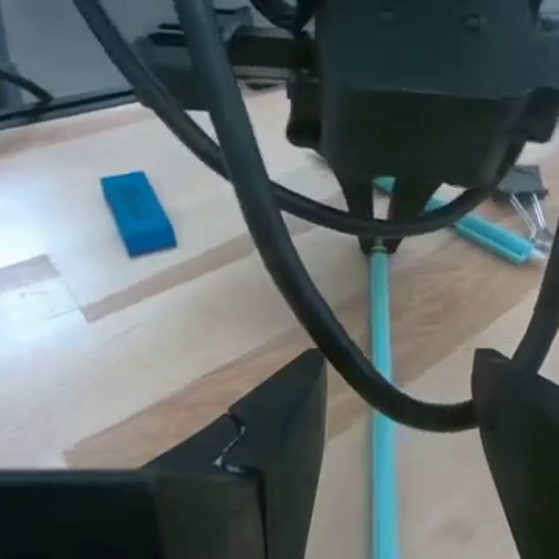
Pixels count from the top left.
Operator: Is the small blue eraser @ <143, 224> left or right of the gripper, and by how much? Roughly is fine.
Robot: left by 3in
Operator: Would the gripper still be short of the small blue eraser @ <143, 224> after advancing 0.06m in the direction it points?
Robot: yes
